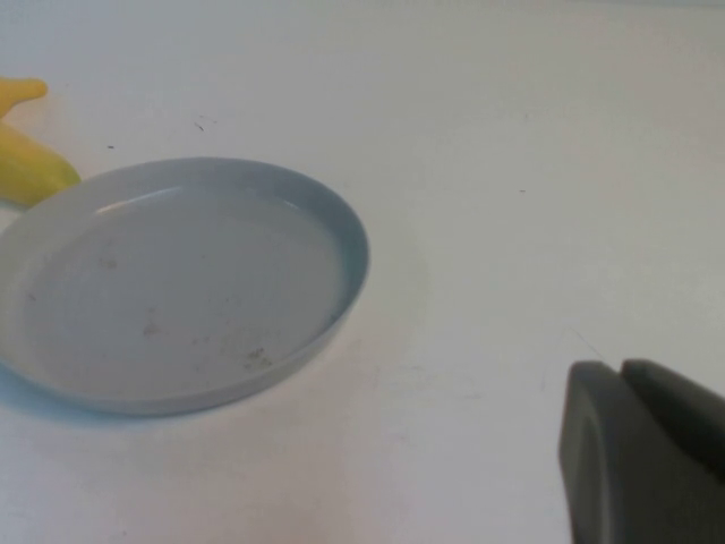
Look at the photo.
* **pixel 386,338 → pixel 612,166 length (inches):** 9.4
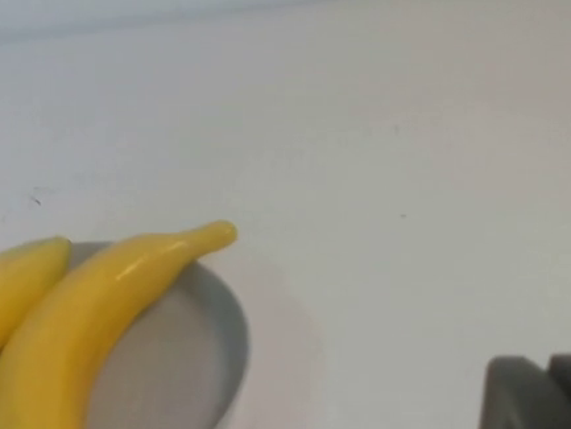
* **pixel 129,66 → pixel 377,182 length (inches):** 10.8
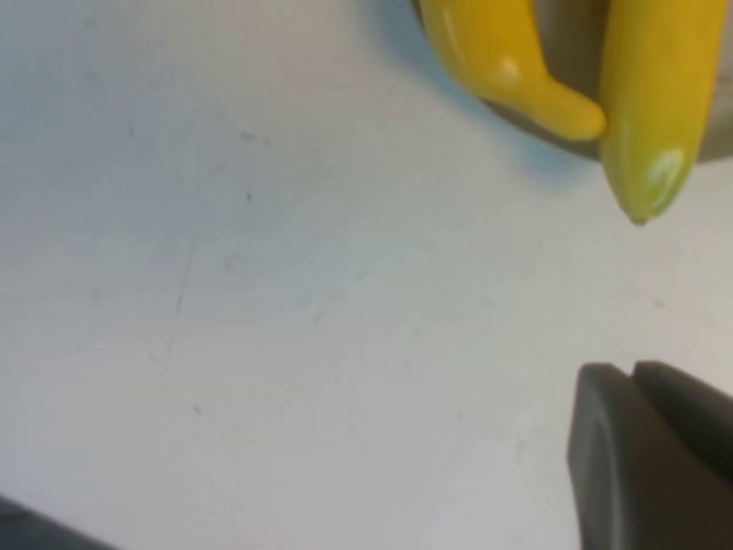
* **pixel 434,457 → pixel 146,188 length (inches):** 6.5
